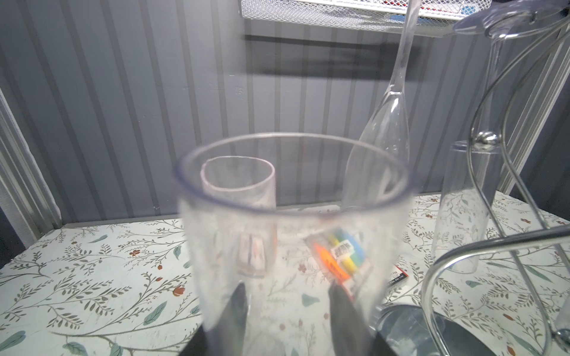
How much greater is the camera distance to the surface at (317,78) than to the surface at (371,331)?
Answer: Around 190mm deeper.
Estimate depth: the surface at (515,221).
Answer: Looks like 451mm.
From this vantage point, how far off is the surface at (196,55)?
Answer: The surface at (196,55) sits about 370mm away.
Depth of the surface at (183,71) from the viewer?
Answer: The camera is 376mm from the surface at (183,71).
